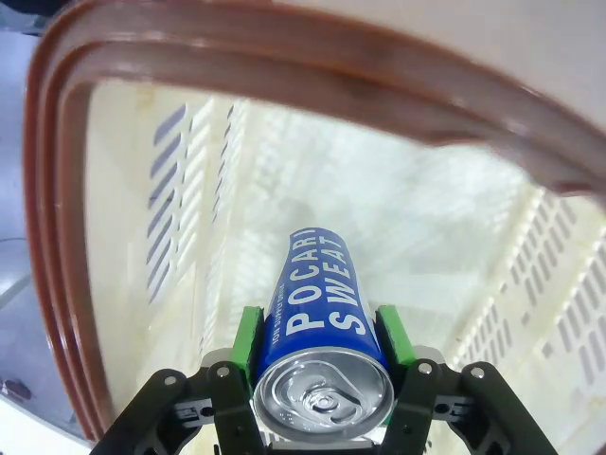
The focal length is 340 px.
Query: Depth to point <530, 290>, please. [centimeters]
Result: 21.8cm.
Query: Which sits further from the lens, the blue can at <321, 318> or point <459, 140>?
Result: The blue can at <321, 318>.
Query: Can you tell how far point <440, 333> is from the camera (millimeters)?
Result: 307mm.
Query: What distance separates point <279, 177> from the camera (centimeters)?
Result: 25.8cm.
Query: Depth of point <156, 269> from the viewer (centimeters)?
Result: 12.7cm.
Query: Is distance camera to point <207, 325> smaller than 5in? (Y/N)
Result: N.
